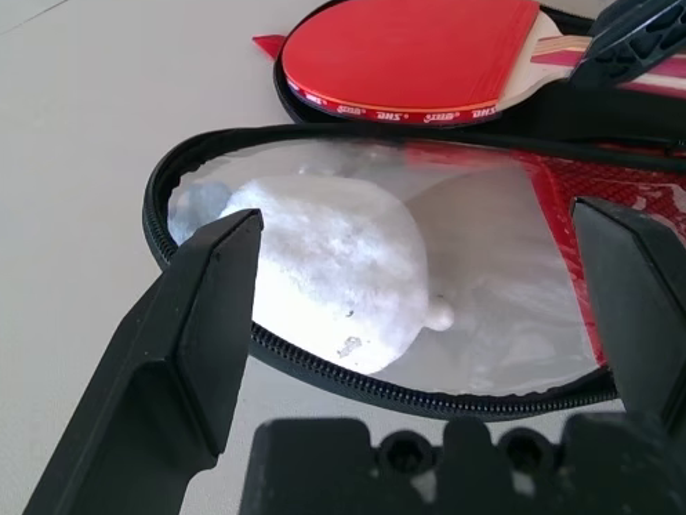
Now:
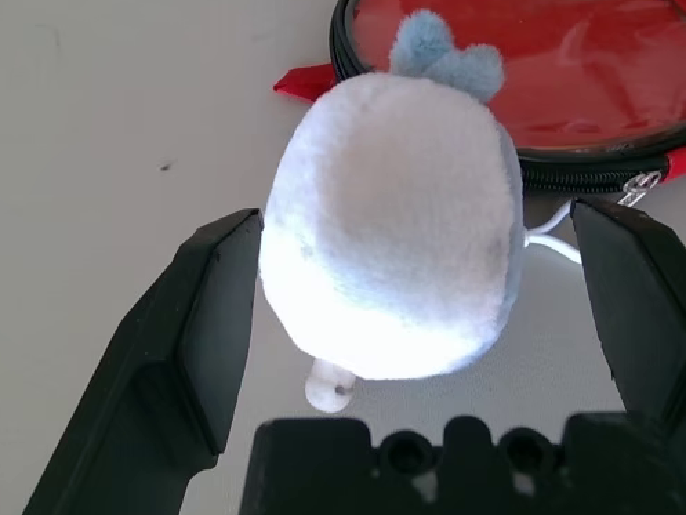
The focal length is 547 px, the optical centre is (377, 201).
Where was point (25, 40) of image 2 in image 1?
[234, 66]
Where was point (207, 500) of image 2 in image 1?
hidden
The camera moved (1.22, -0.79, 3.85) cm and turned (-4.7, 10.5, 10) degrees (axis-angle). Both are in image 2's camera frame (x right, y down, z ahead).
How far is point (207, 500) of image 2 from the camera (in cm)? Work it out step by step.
Match in image 1: hidden, so can't triangulate
Depth ≈ 16.0 cm
